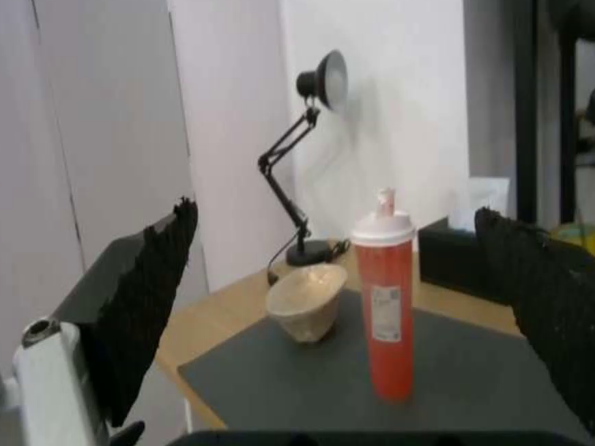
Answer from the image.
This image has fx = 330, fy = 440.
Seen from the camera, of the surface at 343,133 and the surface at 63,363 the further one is the surface at 343,133.
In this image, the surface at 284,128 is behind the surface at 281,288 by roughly 637 millimetres.
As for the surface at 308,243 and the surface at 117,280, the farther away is the surface at 308,243.
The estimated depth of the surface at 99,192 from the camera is 1106 millimetres.
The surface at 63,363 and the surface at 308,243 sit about 1041 millimetres from each other.
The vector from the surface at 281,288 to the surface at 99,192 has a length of 766 millimetres.
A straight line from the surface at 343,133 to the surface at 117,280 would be 1085 millimetres long.
